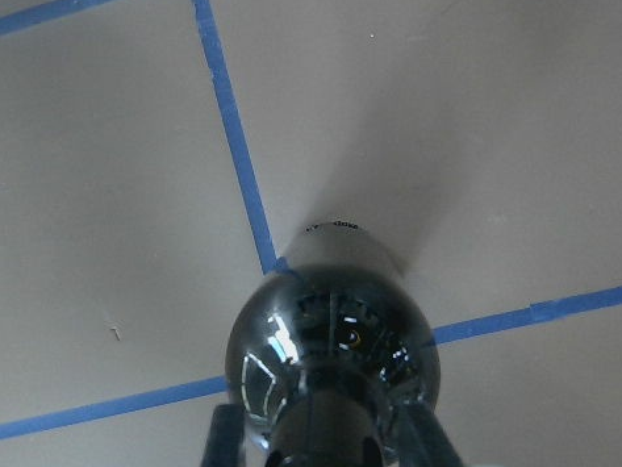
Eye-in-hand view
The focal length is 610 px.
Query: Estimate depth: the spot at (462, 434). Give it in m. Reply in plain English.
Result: Close to 0.366 m.
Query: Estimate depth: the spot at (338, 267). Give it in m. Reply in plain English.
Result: Close to 0.217 m.
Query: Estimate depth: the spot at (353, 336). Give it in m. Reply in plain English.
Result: Close to 0.198 m.
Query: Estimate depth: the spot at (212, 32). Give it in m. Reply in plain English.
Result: Close to 0.337 m.
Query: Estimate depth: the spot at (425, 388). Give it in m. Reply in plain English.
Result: Close to 0.211 m.
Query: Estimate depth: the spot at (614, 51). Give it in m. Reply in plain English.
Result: Close to 0.328 m.
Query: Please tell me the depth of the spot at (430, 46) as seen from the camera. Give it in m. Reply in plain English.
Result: Somewhere near 0.332 m.
